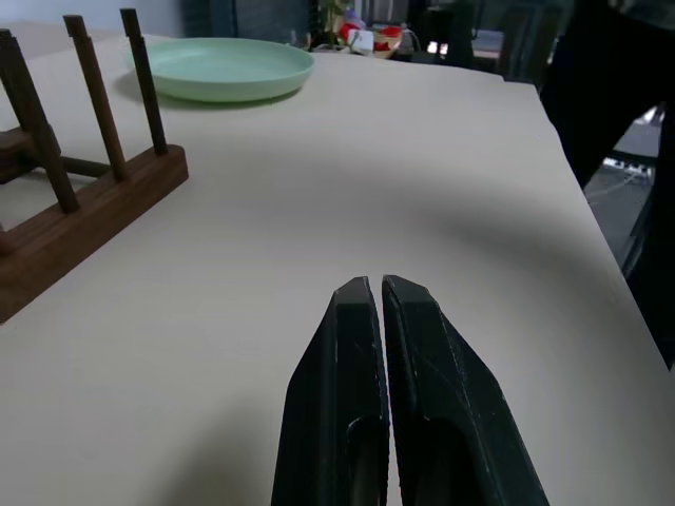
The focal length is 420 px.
What's the camera's distance to the point at [664, 383]? Tell me briefly.
Answer: From the viewpoint of this photo, the point at [664, 383] is 0.166 m away.
What's the camera's distance to the point at [465, 246]? Tell me briefly.
Answer: From the viewpoint of this photo, the point at [465, 246] is 0.235 m away.
What's the camera's distance to the point at [355, 314]? Tell me briefly.
Answer: From the viewpoint of this photo, the point at [355, 314] is 0.078 m away.
What's the camera's distance to the point at [263, 324]? Tell me briefly.
Answer: From the viewpoint of this photo, the point at [263, 324] is 0.176 m away.
